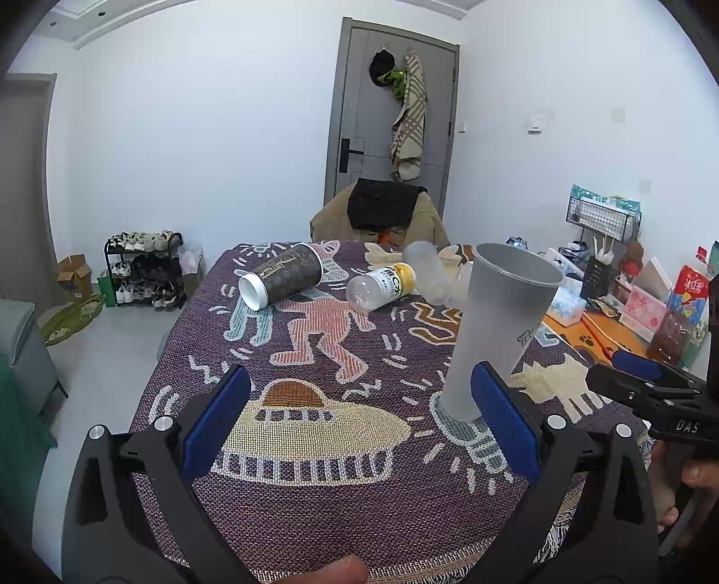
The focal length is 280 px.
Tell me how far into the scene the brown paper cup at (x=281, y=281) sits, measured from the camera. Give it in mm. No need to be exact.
437 mm.
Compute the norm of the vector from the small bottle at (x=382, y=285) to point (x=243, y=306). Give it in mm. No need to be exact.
239 mm.
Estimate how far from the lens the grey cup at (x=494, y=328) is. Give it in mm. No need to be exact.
199 mm.
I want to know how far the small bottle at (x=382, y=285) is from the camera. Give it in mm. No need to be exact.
450 mm.
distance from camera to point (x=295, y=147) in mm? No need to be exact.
1613 mm.
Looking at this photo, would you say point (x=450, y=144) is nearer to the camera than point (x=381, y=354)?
No.
